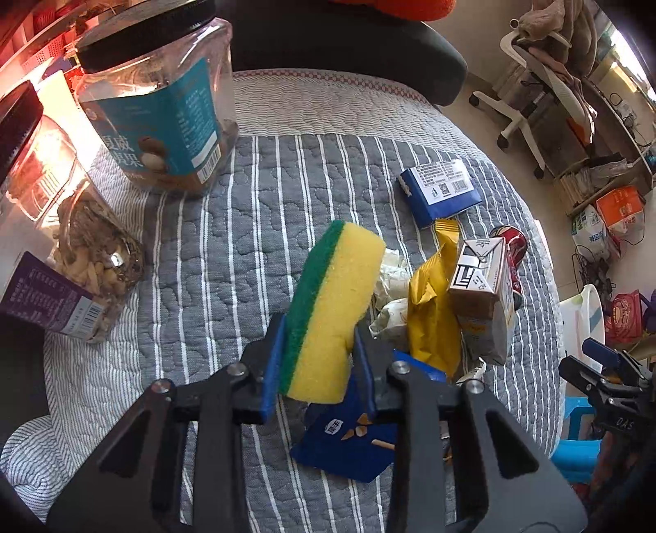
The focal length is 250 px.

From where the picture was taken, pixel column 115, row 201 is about 0.181 m away.
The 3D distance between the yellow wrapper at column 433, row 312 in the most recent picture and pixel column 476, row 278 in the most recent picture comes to 0.035 m.
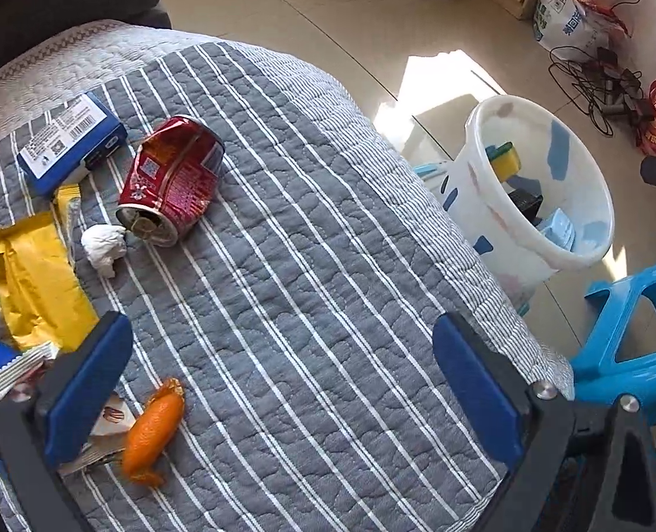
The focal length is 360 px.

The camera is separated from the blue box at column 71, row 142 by 0.224 m.
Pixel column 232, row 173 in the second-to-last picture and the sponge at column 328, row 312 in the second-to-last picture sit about 0.160 m from each other.
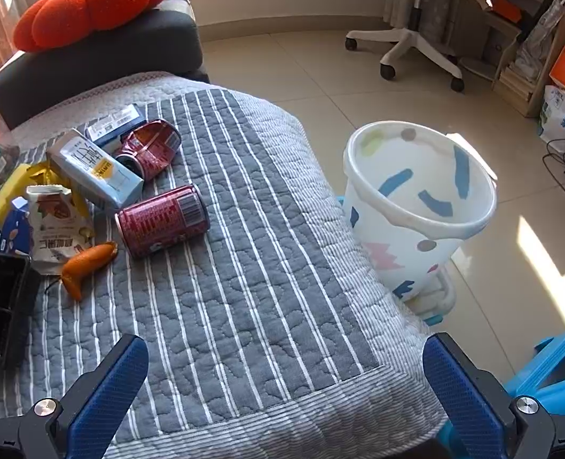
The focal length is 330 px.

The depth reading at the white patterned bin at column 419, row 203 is 0.474 m.
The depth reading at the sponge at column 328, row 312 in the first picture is 0.115 m.
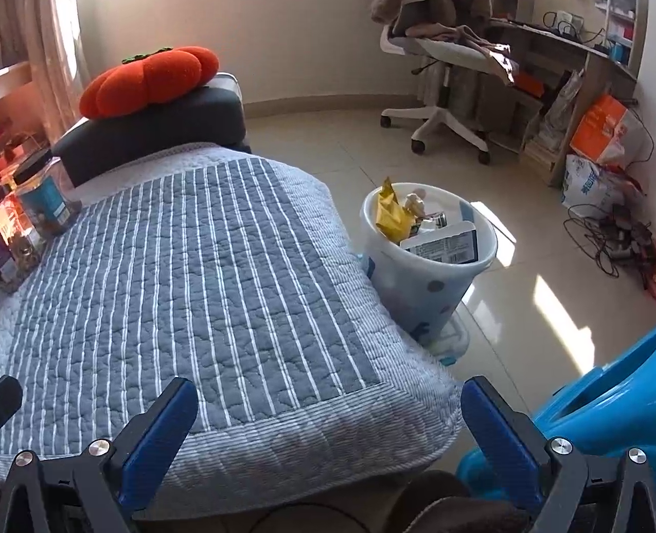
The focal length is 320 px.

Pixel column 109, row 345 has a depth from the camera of 0.294 m.
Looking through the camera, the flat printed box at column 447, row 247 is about 0.353 m away.
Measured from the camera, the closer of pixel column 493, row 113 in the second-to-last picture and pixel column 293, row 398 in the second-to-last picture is pixel column 293, row 398 in the second-to-last picture.
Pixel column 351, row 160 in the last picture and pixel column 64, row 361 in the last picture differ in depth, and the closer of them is pixel column 64, row 361 in the last picture.
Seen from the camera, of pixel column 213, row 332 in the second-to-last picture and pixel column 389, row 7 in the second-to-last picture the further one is pixel column 389, row 7 in the second-to-last picture.
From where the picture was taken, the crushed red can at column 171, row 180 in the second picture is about 0.226 m away.
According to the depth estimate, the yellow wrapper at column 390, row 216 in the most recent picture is 0.374 m from the camera.
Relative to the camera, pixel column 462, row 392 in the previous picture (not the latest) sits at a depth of 0.075 m.
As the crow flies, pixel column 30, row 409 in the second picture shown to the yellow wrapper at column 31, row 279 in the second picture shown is 0.164 m.
